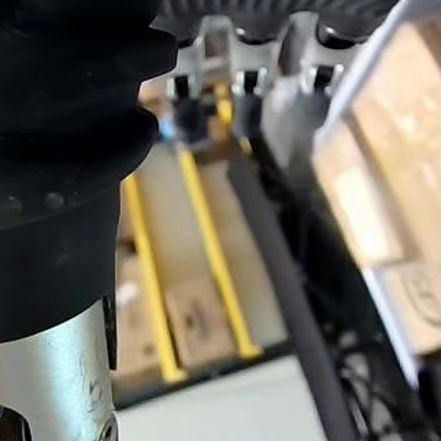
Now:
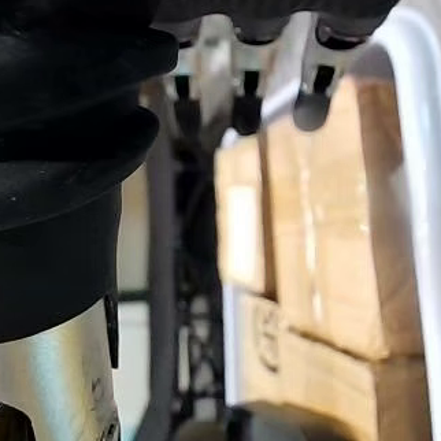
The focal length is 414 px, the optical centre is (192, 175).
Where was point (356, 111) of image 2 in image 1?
[424, 47]
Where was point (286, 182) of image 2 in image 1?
[386, 135]
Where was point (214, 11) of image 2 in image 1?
on the gripper
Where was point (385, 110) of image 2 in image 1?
out of view
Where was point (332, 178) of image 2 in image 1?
[425, 109]
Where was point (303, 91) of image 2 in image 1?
on the gripper
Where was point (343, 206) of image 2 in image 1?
out of view
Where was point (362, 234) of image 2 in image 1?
out of view
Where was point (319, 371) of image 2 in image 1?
out of view
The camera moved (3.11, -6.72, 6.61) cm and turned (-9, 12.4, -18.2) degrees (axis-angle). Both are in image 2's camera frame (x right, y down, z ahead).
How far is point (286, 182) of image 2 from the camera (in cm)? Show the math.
Same point in image 1: (386, 135)
Lens distortion: small
With the camera's turn undone = (386, 135) rotated by (9, -12.4, 18.2) degrees = (301, 120)
Parallax in y = 120 − 182 = -62 px
Pixels from centre = 120 − 175 = -55 px
Depth = (focal length × move down − pixels from centre × move ahead) ÷ parallax = (414 × (-6.72) − (-55) × 6.61) ÷ (-62) = (-2782.08 − (-363.55)) ÷ (-62) = -2418.53 ÷ (-62) = 39.0 cm
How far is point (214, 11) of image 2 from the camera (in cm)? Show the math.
Same point in image 1: it moves with the camera, so can't triangulate
Depth ≈ 9.1 cm
